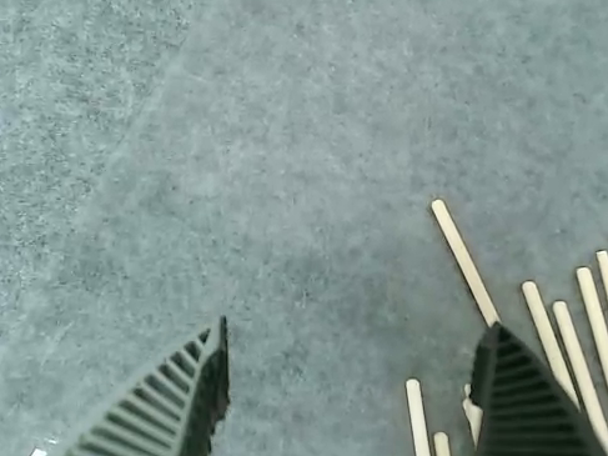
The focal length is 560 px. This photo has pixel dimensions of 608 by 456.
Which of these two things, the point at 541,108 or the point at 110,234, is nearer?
the point at 110,234

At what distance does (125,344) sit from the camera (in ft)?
0.758

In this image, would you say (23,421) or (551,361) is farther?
(551,361)

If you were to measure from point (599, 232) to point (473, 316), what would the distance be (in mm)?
73

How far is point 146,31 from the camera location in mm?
258

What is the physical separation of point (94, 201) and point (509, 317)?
19.0 centimetres

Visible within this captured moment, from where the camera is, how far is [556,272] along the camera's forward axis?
26.2 centimetres

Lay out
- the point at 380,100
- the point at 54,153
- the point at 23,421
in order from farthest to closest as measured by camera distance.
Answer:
the point at 380,100, the point at 54,153, the point at 23,421

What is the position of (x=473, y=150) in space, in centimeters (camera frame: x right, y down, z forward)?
(7.8, -3.6, 26.8)

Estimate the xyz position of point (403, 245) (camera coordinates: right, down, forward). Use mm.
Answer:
(45, 8, 255)

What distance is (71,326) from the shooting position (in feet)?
0.753

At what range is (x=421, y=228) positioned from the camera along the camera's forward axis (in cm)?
25.7

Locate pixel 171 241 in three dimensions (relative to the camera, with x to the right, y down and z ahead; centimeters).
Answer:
(-5.7, 0.6, 24.1)

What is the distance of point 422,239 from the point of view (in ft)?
0.841

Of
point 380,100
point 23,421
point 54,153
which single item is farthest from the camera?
point 380,100

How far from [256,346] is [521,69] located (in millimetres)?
181

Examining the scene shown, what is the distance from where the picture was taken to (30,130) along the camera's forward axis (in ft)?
0.796

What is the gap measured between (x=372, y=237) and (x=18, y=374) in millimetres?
160

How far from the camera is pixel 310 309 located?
24.4cm

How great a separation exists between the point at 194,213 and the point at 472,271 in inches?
4.95

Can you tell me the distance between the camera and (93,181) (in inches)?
9.52

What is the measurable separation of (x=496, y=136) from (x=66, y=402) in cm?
22.3

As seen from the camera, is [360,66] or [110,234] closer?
[110,234]
